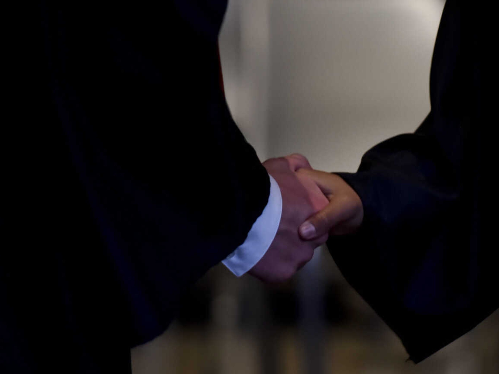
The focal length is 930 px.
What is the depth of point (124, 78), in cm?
69.9
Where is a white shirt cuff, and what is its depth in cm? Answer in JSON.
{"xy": [257, 235], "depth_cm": 81.1}
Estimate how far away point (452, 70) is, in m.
0.889
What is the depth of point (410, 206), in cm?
87.5
